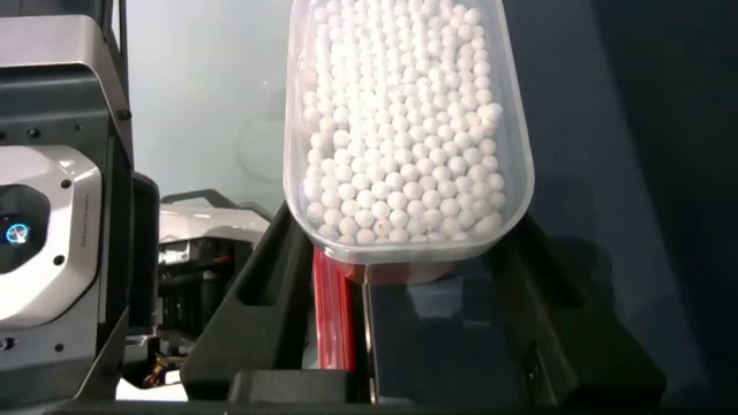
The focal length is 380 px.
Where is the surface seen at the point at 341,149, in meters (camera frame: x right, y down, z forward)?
(-0.007, -0.016, 0.098)

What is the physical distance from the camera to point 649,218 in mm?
169

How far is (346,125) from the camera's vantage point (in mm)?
100

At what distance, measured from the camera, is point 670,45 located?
19.3cm

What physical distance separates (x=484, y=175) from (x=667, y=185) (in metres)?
0.134

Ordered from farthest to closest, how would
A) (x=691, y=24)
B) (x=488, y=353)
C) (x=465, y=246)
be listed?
1. (x=691, y=24)
2. (x=488, y=353)
3. (x=465, y=246)

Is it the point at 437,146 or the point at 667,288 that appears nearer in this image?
the point at 437,146

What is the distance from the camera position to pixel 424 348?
162 millimetres

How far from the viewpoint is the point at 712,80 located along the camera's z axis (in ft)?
0.611

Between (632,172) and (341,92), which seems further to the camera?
(632,172)

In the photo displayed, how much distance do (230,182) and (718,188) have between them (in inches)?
43.17

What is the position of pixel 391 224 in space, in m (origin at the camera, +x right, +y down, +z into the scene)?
(0.006, 0.004, 0.091)

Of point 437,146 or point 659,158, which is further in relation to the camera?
point 659,158

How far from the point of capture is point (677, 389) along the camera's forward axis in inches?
5.92

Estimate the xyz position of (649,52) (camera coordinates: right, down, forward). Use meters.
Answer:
(0.146, -0.081, 0.193)

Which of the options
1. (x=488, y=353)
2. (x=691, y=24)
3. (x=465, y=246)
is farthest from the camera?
(x=691, y=24)

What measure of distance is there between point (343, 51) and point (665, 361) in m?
0.173

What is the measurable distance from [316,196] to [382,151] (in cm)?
2.0

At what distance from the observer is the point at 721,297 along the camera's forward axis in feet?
0.520

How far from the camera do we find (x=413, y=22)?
0.109 meters

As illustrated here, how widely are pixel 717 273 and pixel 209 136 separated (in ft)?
3.895

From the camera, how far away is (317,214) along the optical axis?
3.62 inches

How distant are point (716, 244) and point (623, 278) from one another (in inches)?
1.75
